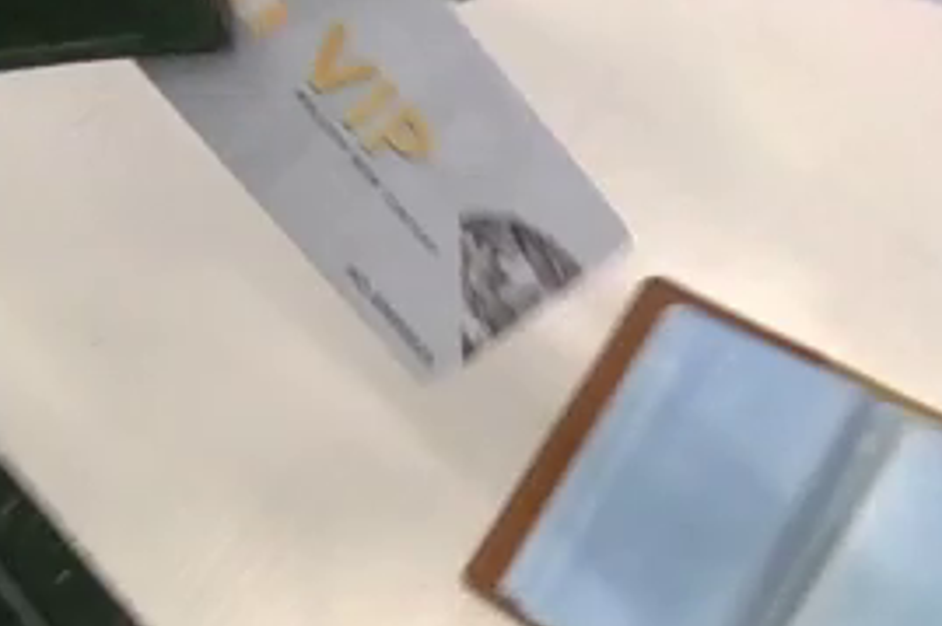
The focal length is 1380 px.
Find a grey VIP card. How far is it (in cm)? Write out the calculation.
Position in the image: (390, 110)
Opposite edges: (263, 209), (475, 43)
Apparent size = √((475 - 263)² + (209 - 43)²) = 269 px
True size ≈ 5.0 cm
Depth = focal length × true size / apparent size = 1380 × 5.0 / 269 = 25.7 cm
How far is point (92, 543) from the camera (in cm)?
46.0
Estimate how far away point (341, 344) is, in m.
0.43
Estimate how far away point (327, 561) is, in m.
0.42
